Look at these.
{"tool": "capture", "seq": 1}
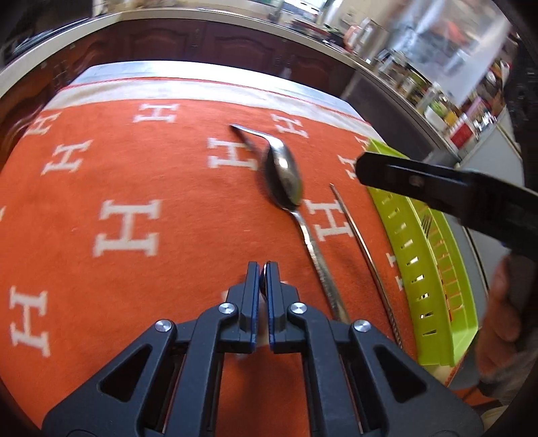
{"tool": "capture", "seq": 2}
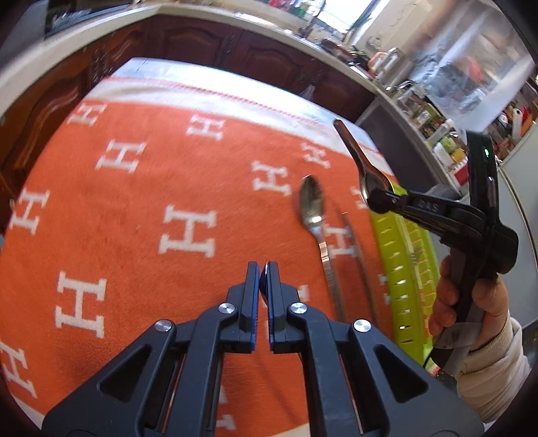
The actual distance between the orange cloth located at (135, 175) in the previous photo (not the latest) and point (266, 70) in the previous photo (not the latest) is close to 86.1 cm.
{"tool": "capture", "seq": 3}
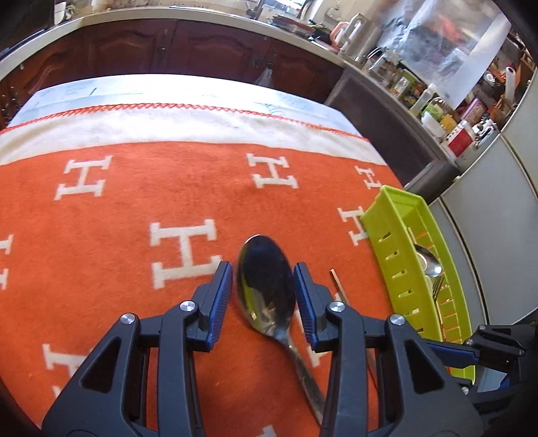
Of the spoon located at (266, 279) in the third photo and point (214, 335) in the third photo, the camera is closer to point (214, 335) in the third photo.
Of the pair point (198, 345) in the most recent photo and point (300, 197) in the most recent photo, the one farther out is point (300, 197) in the most recent photo.
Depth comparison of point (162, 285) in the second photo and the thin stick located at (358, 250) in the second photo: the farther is the thin stick located at (358, 250) in the second photo.
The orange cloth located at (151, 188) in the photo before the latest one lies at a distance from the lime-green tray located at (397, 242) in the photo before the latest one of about 30.1 cm.
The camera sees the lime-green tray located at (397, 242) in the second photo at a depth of 23.8 cm.
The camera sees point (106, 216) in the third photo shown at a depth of 11.0 cm.
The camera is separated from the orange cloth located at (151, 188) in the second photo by 17.3 cm.
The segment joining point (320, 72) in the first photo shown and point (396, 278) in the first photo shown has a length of 99.4 cm.
